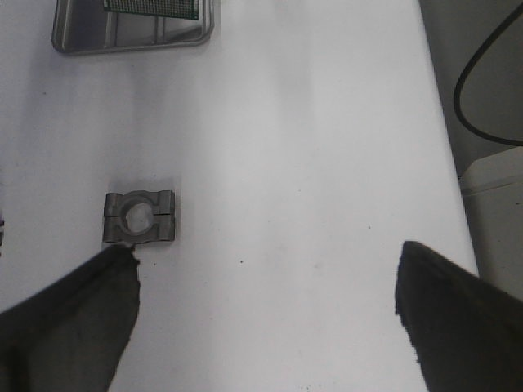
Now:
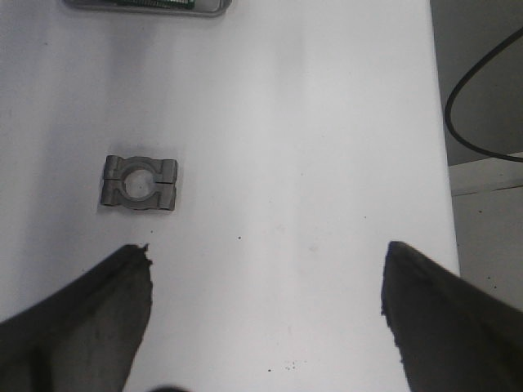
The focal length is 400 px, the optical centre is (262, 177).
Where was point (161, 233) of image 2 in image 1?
[164, 265]
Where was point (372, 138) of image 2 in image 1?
[369, 144]
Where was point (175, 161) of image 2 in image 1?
[171, 191]
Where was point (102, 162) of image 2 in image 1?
[103, 200]
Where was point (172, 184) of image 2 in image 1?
[170, 214]
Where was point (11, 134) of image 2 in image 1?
[17, 183]
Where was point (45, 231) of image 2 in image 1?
[54, 274]
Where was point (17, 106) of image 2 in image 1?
[22, 156]
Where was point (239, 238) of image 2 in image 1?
[241, 262]
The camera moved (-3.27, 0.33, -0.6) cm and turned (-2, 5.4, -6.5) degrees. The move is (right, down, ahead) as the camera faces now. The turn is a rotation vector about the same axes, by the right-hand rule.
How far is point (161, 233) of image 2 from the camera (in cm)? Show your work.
Match in image 1: (164, 265)
Lens distortion: small
Corrected for the turn = (164, 265) rotated by (2, -5.4, 6.5) degrees = (115, 239)
Disparity in x = 115 - 161 = -46 px
Pixels from centre = 115 - 262 = -147 px
Depth = (focal length × move right - pixels from centre × move ahead) / disparity = (400 × (-3.27) - (-147) × (-0.6)) / (-46) = (-1308 - 88.2) / (-46) = -1396.2 / (-46) = 30.4 cm
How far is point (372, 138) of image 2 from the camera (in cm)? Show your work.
Match in image 1: (369, 144)
Lens distortion: small
Corrected for the turn = (369, 144) rotated by (2, -5.4, 6.5) degrees = (334, 141)
Disparity in x = 334 - 372 = -38 px
Pixels from centre = 334 - 262 = 72 px
Depth = (focal length × move right - pixels from centre × move ahead) / disparity = (400 × (-3.27) - 72 × (-0.6)) / (-38) = (-1308 - (-43.2)) / (-38) = -1264.8 / (-38) = 33.3 cm
